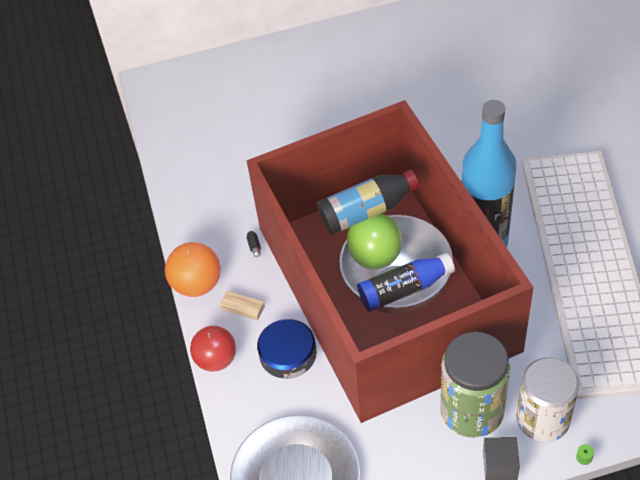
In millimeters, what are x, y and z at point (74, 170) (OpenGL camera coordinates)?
(-625, 177, -2810)

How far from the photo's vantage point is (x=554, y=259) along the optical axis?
1.664 m

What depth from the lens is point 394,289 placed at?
60.90 inches

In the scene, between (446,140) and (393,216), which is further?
(446,140)

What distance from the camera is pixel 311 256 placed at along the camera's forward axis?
1718 mm

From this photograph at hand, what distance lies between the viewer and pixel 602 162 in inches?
69.73

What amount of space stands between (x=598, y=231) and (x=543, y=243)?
87 mm

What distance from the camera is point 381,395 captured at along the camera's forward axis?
4.947 feet

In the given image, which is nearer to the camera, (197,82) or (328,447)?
(328,447)

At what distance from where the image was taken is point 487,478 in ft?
4.840

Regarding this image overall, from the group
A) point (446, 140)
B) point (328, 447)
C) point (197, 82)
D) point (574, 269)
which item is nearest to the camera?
point (328, 447)

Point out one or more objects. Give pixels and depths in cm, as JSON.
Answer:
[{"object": "keyboard", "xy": [588, 270], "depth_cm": 164.8}, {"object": "plug", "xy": [254, 243], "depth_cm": 172.2}]

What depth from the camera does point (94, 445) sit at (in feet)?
7.706

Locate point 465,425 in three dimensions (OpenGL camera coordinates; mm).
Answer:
(196, -250, -1489)

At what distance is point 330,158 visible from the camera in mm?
1682

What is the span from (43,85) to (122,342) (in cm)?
87.7

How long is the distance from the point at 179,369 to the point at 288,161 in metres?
0.932

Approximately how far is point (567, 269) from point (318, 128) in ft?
1.620
